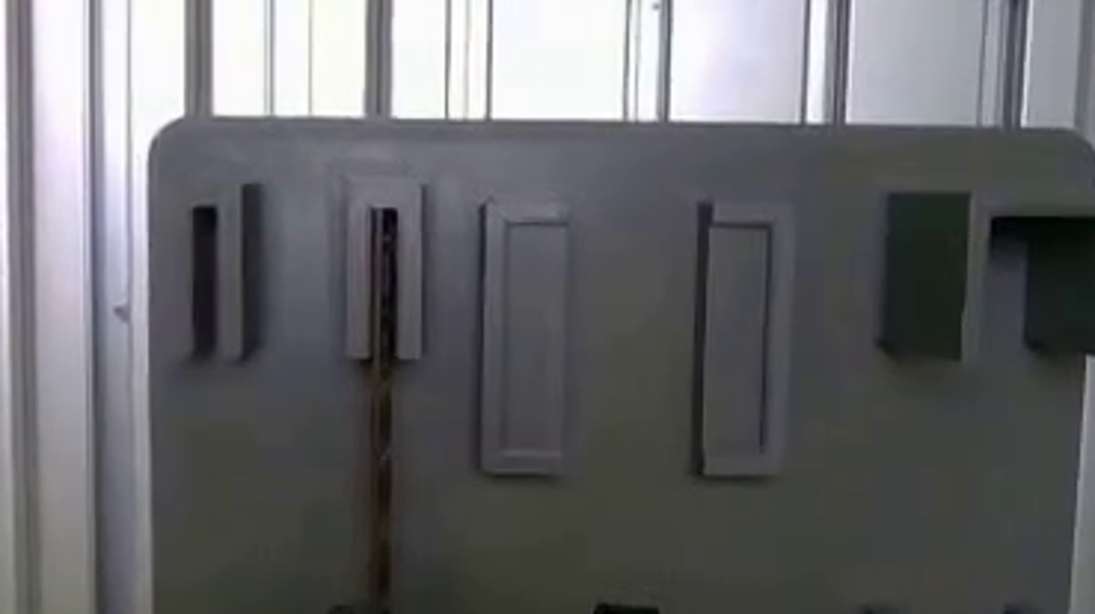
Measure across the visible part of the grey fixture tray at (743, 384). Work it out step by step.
Actual size ≈ 20.5 cm
Edge pixels: (155, 529), (1069, 538)
Size in pixels = sqrt((1069 - 155)^2 + (538 - 529)^2) = 914 px
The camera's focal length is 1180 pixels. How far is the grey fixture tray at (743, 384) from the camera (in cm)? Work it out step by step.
Distance = focal length * actual size / size in pixels = 1180 * 20.5 / 914 = 26.5 cm
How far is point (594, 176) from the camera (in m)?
0.251
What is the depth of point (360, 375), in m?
0.255
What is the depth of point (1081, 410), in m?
0.260
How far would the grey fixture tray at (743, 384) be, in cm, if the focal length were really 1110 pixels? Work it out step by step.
Distance = focal length * actual size / size in pixels = 1110 * 20.5 / 914 = 24.9 cm
